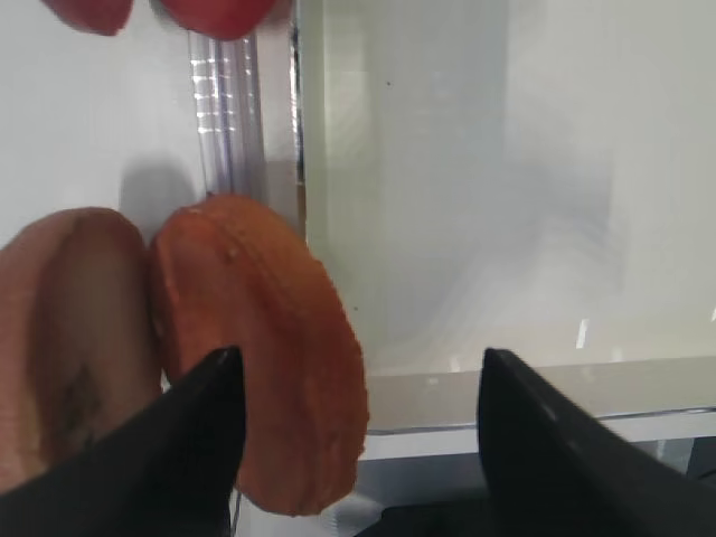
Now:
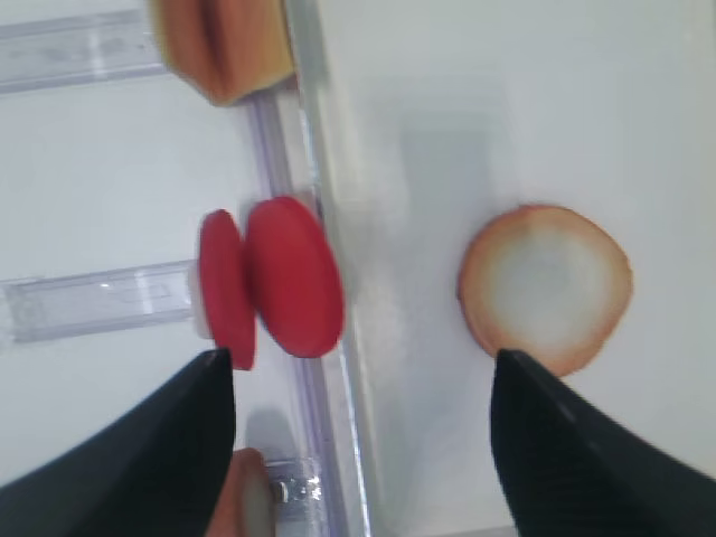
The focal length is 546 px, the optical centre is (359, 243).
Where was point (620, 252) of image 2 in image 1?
out of view
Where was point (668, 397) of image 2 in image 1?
out of view
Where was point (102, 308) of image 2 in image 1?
out of view
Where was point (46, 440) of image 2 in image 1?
out of view
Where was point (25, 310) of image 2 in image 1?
out of view
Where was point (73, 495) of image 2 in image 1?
on the gripper
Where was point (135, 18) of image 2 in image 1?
out of view
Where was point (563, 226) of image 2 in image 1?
out of view
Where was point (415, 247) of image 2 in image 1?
out of view
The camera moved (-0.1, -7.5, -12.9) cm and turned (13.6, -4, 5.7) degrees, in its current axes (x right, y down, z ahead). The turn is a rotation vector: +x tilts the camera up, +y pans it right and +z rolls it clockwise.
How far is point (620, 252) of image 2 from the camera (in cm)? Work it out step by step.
Match in image 1: out of view, so can't triangulate
Depth ~ 31.5 cm
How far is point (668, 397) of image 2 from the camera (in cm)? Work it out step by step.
Match in image 1: out of view, so can't triangulate
Depth ~ 33.5 cm
